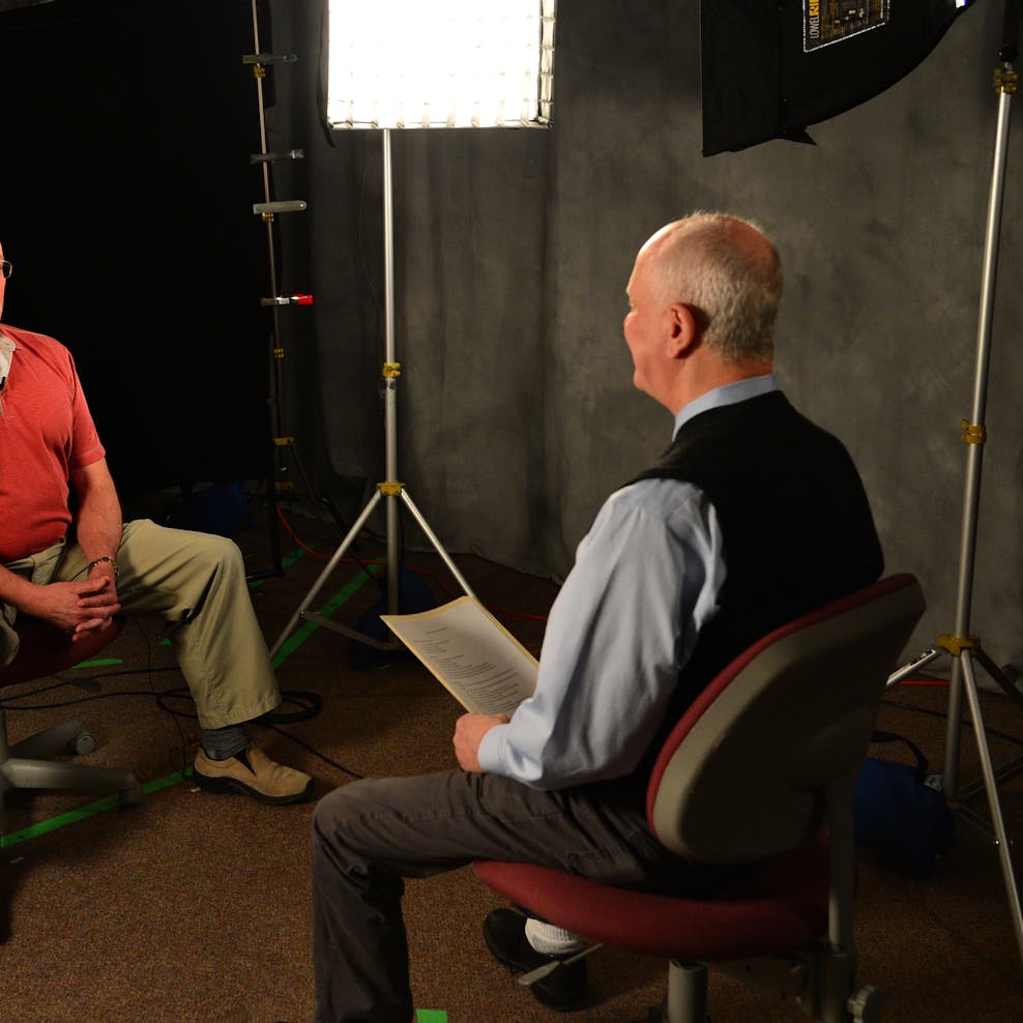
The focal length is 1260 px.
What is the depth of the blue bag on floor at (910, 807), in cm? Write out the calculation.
Edges: (914, 750), (914, 877)
Physical size ≈ 24.2 cm
Size in the image = 877 − 750 = 127 px
Depth = focal length × physical size / size in the image = 1260 × 24.2 / 127 = 240.1 cm
